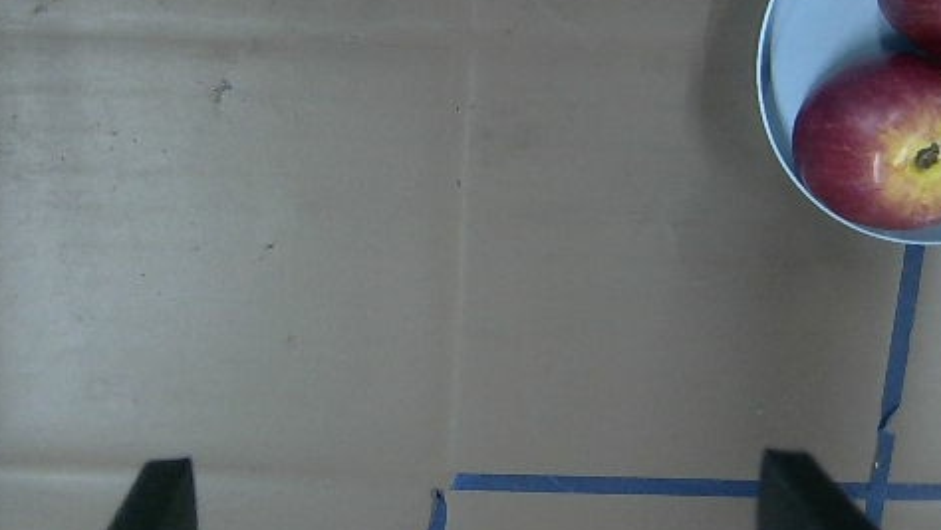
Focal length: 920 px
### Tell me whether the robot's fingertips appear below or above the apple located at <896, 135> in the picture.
below

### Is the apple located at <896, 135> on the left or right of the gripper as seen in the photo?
right

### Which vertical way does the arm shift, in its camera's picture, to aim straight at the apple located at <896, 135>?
up

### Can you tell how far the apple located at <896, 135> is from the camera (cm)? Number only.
38.8

